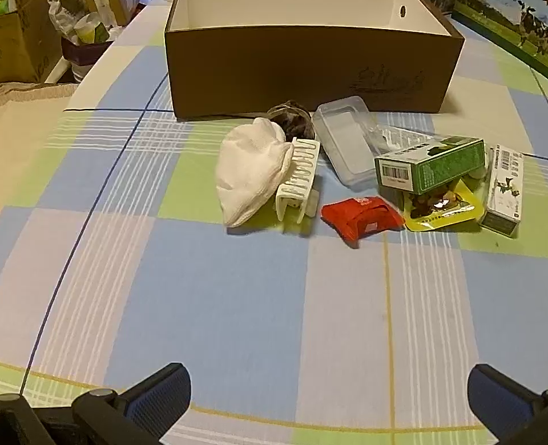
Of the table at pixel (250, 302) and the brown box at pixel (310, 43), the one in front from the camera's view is the table.
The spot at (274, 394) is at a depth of 11 in.
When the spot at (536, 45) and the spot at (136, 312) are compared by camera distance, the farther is the spot at (536, 45).
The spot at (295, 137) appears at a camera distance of 17 in.
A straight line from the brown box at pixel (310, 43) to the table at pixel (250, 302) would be 11 in long.
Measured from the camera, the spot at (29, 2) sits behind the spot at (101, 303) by 26 in.
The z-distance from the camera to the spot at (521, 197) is 16 in.
